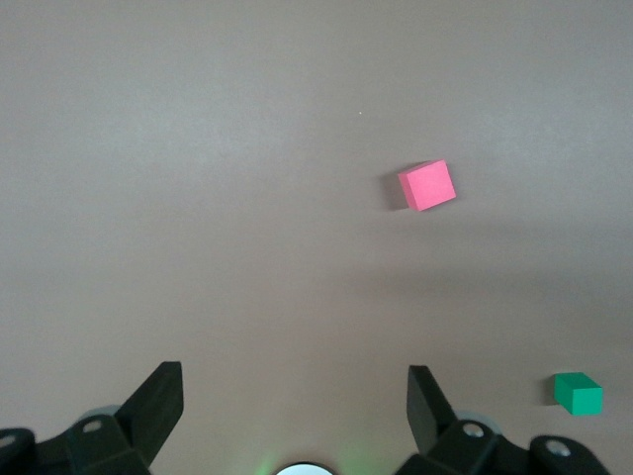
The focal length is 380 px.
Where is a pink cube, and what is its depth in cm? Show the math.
Pixel: (427, 185)
Opposite edges: (420, 164), (434, 205)
Size in pixels = sqrt((434 - 420)^2 + (205 - 164)^2) = 43 px
Actual size: about 6.4 cm
Depth = focal length * actual size / size in pixels = 380 * 6.4 / 43 = 56.6 cm
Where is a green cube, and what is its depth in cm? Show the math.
Pixel: (577, 391)
Opposite edges: (578, 372), (578, 415)
Size in pixels = 415 - 372 = 43 px
Actual size: about 7.2 cm
Depth = focal length * actual size / size in pixels = 380 * 7.2 / 43 = 63.6 cm
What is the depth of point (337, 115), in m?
0.602
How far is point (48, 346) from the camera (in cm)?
67.2
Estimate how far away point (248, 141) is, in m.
0.609
